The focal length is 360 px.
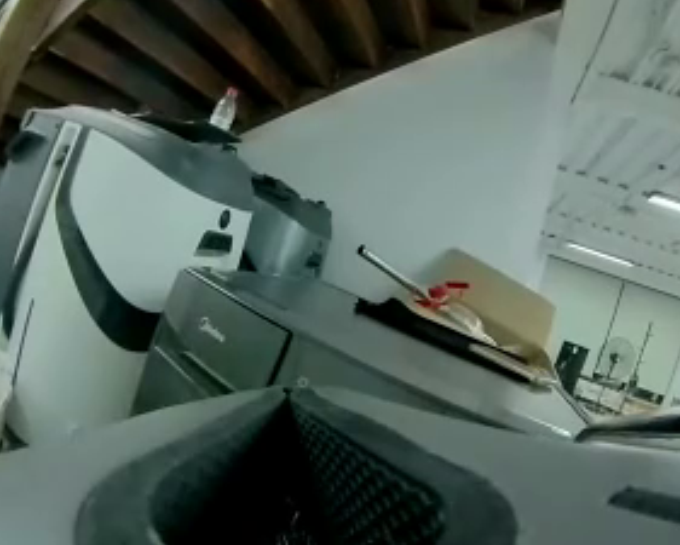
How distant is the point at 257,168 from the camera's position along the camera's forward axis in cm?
202.7

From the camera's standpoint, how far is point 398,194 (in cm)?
182.1

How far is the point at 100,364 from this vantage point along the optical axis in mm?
692

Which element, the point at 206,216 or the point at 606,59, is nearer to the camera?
the point at 206,216

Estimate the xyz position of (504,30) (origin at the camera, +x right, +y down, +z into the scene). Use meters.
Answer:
(0.928, -1.249, 1.643)

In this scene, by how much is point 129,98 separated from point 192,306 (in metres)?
1.61

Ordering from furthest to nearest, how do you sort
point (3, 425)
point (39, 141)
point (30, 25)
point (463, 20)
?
point (463, 20), point (30, 25), point (39, 141), point (3, 425)

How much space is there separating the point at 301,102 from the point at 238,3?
0.74 metres

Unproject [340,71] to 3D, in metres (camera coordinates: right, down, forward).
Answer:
(0.025, -1.126, 1.866)

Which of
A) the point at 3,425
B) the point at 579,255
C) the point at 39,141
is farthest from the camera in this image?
the point at 579,255

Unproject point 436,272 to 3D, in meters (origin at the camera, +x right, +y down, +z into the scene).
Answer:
(0.456, 0.005, 1.735)

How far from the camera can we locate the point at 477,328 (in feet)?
3.87

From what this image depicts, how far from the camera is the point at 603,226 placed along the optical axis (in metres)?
4.92

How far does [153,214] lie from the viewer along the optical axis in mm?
704

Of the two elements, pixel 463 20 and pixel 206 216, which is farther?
pixel 463 20

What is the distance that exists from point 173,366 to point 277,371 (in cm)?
16.9

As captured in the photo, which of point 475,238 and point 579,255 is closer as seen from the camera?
point 475,238

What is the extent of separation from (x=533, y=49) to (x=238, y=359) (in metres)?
2.08

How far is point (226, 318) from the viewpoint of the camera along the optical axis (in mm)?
443

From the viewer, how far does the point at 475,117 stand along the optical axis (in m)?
1.72

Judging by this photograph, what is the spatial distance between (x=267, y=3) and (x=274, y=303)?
4.300 feet

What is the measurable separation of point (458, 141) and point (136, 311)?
1635 mm

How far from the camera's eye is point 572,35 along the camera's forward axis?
5.013 ft
